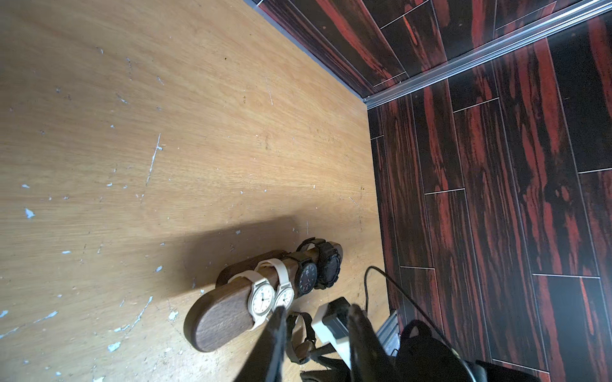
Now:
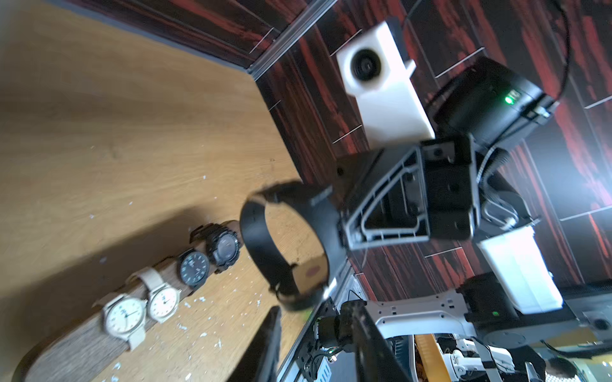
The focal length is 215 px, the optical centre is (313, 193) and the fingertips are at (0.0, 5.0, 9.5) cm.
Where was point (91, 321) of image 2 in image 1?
[243, 291]
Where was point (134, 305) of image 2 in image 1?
[268, 292]
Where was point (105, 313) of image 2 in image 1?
[253, 289]
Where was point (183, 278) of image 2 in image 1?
[299, 284]
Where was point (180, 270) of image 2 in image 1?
[299, 275]
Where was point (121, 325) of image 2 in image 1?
[258, 307]
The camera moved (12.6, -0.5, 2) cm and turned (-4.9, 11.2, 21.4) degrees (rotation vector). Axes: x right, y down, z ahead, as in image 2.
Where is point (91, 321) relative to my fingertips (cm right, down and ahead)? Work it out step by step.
Match in image 1: (243, 291)
Lens distortion: small
Corrected for the turn = (243, 291) rotated by (4.9, -11.2, -21.4) degrees = (238, 302)
Shift in x = 238 − 91 = 147 px
Pixels from centre = 238 − 313 = -75 px
Depth = (focal length × move right − pixels from centre × move ahead) / shift = (215 × 12.6 − (-75) × 2) / 147 = (2709 − (-150)) / 147 = 2859 / 147 = 19.4 cm
Right of the camera ≈ -20.1 cm
Down from the camera ≈ 10.8 cm
From the fingertips = (right, down, depth) − fingertips = (-20.1, 10.8, 19.4) − (0.0, 5.0, 9.5) = (-20.1, 5.8, 9.9) cm
Is that point where the fingertips would close? no
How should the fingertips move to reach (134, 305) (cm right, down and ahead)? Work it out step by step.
Match in image 1: (268, 292)
Lens distortion: small
Corrected for the turn = (268, 292) rotated by (4.9, -11.2, -21.4) degrees = (263, 292)
Shift in x = 263 − 134 = 129 px
Pixels from centre = 263 − 313 = -50 px
Depth = (focal length × move right − pixels from centre × move ahead) / shift = (215 × 12.6 − (-50) × 2) / 129 = (2709 − (-100)) / 129 = 2809 / 129 = 21.8 cm
Right of the camera ≈ -18.3 cm
Down from the camera ≈ 10.7 cm
From the fingertips = (right, down, depth) − fingertips = (-18.3, 10.7, 21.8) − (0.0, 5.0, 9.5) = (-18.3, 5.7, 12.3) cm
Is that point where the fingertips would close? no
